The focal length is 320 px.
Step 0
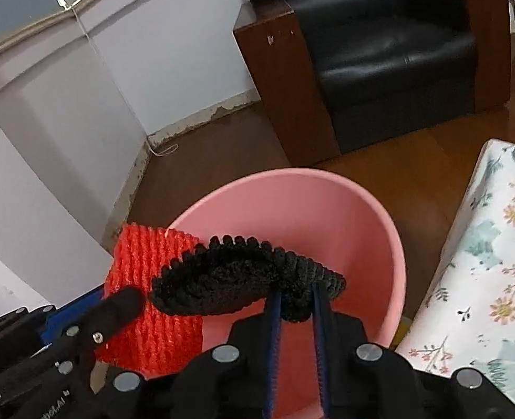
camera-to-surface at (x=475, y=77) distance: 33 inches
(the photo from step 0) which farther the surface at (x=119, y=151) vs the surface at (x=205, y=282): The surface at (x=119, y=151)
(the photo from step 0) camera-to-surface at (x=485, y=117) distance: 37 inches
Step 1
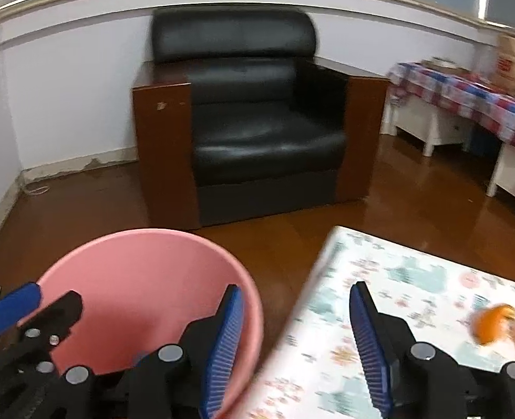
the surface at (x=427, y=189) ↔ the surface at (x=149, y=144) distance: 51 inches
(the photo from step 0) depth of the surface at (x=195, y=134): 68 inches
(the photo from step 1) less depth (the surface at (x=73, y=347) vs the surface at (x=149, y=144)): The surface at (x=73, y=347)
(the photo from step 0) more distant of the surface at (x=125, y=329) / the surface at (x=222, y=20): The surface at (x=222, y=20)
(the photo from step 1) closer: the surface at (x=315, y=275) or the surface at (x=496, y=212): The surface at (x=315, y=275)
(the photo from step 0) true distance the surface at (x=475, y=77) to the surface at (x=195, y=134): 54 inches
